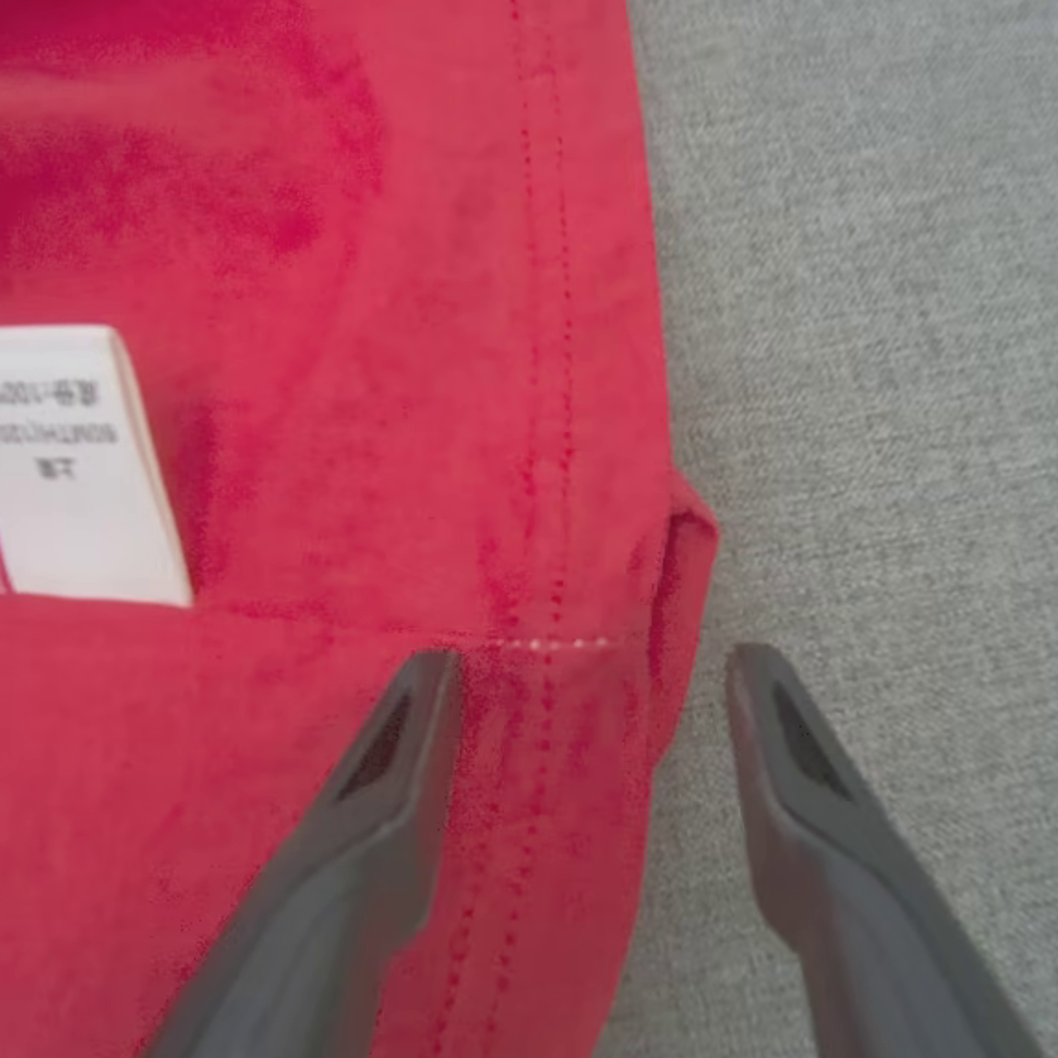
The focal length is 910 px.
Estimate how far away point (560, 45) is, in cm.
13.6
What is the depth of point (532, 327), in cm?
12.8
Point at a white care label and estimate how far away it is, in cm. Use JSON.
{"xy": [36, 383], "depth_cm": 10.2}
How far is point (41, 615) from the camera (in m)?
0.123
